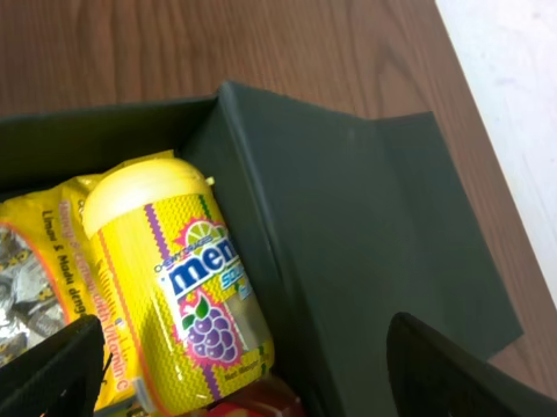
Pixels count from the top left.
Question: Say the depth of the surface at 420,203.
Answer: It's about 311 millimeters away.

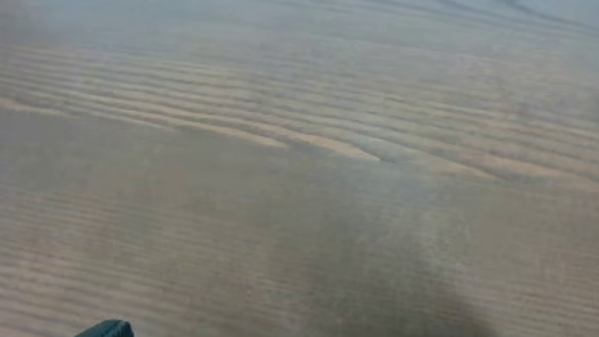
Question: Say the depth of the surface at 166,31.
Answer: It's about 449 millimeters away.

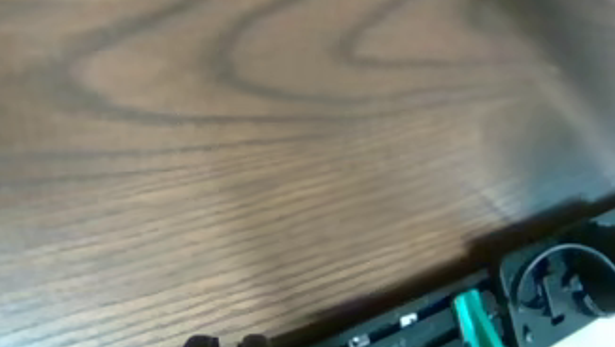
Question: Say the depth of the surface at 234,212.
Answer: It's about 347 millimeters away.

